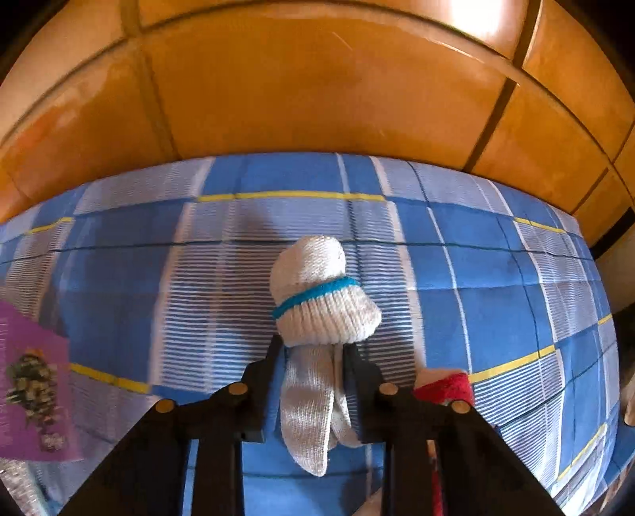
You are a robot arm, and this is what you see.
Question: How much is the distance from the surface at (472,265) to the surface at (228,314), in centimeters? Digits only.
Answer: 19.5

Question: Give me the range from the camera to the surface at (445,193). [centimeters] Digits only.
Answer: 21.3

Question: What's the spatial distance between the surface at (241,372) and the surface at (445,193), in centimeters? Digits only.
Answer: 24.1

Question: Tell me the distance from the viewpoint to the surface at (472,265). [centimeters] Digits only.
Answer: 17.5

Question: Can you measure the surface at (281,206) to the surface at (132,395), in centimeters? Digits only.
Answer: 18.1

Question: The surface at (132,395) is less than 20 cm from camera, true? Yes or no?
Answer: yes

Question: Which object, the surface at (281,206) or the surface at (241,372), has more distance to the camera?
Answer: surface at (281,206)

